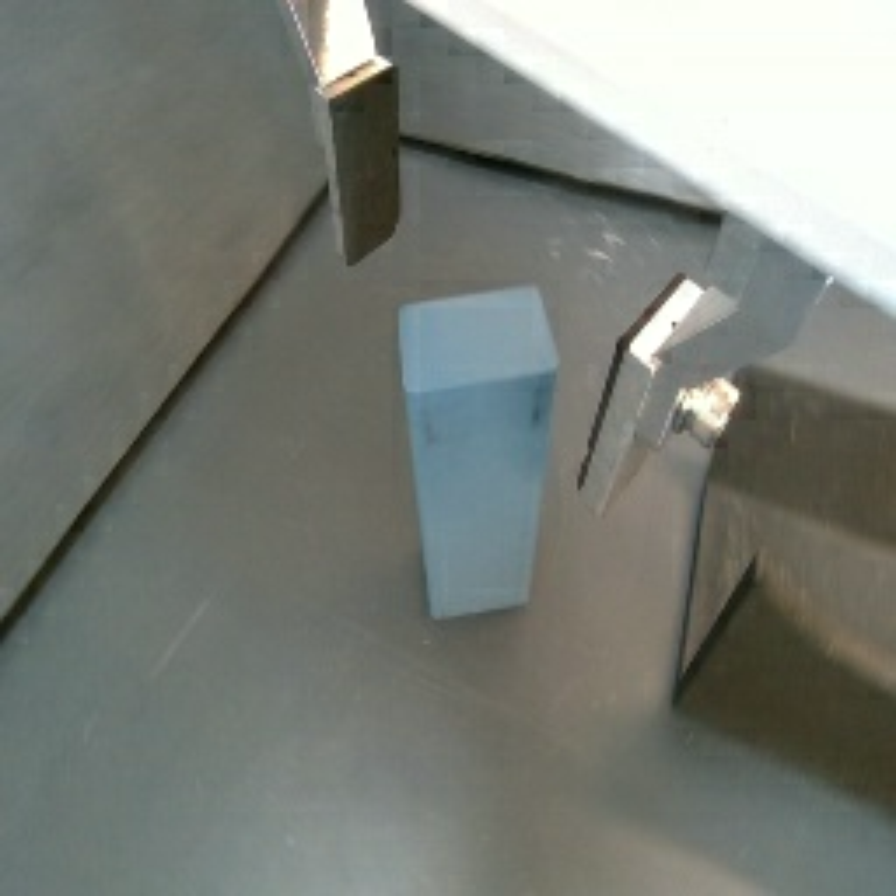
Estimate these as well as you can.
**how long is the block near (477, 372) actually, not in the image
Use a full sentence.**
Measured end to end, the block near (477, 372) is approximately 10.0 cm.

